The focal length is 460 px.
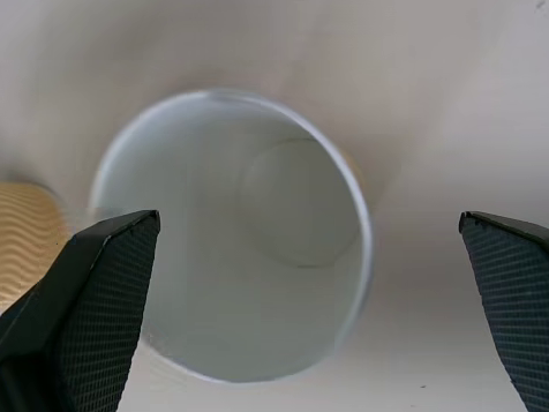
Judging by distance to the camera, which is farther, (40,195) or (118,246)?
(40,195)

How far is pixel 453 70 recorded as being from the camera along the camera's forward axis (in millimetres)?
176

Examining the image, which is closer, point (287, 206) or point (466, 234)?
point (466, 234)

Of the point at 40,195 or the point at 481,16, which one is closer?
the point at 481,16

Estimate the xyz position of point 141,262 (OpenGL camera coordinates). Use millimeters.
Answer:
(-27, -12, -92)

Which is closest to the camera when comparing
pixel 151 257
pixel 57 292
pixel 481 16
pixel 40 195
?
pixel 57 292

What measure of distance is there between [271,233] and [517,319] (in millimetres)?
124

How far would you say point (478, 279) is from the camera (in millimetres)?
100

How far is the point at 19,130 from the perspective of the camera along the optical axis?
246 millimetres

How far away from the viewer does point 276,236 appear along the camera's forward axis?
199 mm

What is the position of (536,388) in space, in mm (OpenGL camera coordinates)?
(45, -31, -79)

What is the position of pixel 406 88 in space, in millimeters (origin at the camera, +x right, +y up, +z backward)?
(53, 47, -181)

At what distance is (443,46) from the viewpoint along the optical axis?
0.17m

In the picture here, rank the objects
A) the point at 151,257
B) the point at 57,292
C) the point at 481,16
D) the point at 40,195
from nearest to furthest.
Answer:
1. the point at 57,292
2. the point at 151,257
3. the point at 481,16
4. the point at 40,195

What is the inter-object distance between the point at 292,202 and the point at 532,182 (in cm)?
9.3

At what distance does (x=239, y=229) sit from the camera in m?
0.20

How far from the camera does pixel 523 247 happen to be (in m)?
0.08

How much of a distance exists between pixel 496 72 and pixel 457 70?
0.046 ft

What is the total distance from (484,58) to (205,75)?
0.12m

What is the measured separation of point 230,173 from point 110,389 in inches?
4.99

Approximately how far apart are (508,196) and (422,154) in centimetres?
3.5

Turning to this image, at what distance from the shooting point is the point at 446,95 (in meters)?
0.18

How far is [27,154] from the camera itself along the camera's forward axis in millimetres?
246
